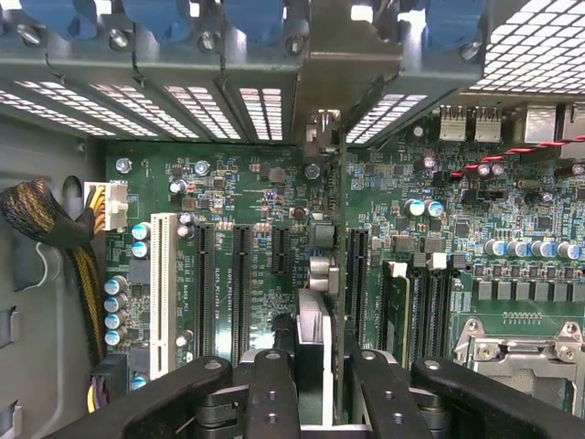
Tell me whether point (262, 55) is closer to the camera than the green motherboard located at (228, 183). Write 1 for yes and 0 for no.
1

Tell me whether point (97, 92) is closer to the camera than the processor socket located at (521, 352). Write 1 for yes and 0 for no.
1

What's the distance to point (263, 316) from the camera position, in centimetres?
Around 19.6cm

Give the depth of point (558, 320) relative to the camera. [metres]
Around 0.199m

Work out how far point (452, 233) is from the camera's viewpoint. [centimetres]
Around 19.5cm

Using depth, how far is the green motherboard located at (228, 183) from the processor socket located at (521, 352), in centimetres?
Around 18.5cm

